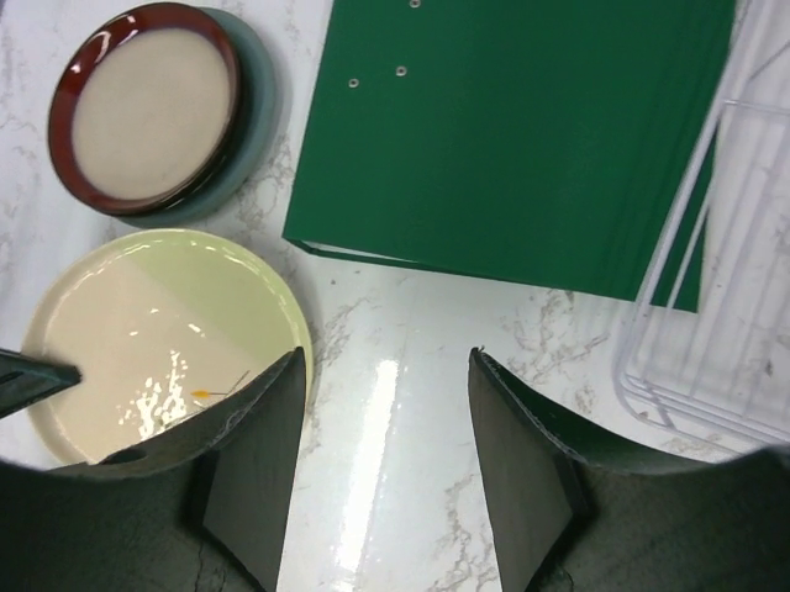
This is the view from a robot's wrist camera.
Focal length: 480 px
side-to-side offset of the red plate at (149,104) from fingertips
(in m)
Roughly 0.222 meters left.
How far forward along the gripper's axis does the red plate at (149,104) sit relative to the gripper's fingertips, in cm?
34.6 centimeters along the approach axis.
